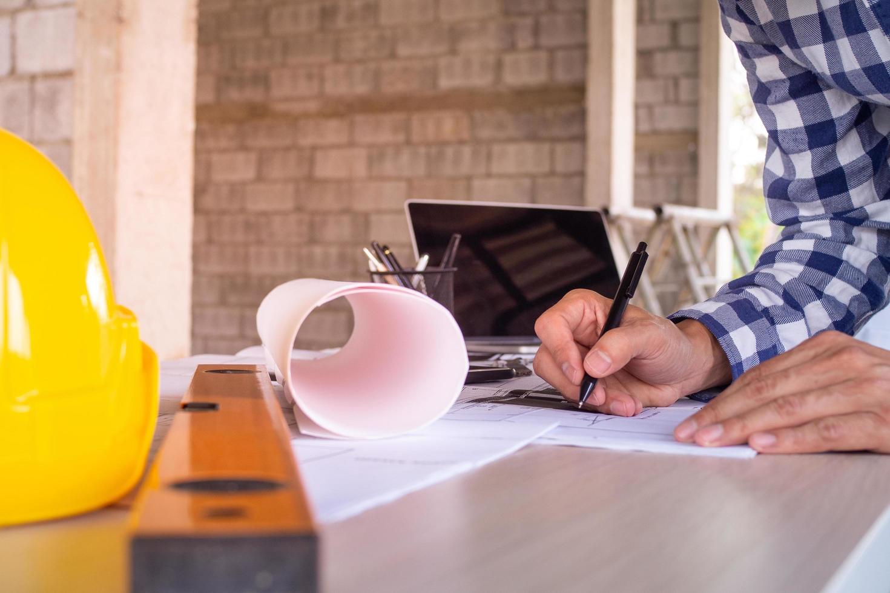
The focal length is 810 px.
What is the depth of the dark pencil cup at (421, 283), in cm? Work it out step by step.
Endpoints: (371, 280), (454, 284)
Real span ≈ 11.8 cm
Apparent span = √((454 - 371)² + (284 - 280)²) = 83 px
Distance = focal length × real span / apparent span = 810 × 11.8 / 83 = 115.2 cm
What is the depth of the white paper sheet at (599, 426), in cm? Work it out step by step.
Endpoints: (452, 409), (755, 451)
Real span ≈ 25.5 cm
Apparent span = √((755 - 452)² + (451 - 409)²) = 306 px
Distance = focal length × real span / apparent span = 810 × 25.5 / 306 = 67.5 cm
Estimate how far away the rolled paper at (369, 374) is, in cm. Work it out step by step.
Endpoints: (265, 353), (467, 353)
Real span ≈ 16.0 cm
Apparent span = 467 - 265 = 202 px
Distance = focal length × real span / apparent span = 810 × 16.0 / 202 = 64.2 cm
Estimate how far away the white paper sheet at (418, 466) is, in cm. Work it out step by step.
Endpoints: (292, 446), (554, 424)
Real span ≈ 15.9 cm
Apparent span = √((554 - 292)² + (446 - 424)²) = 263 px
Distance = focal length × real span / apparent span = 810 × 15.9 / 263 = 49.0 cm
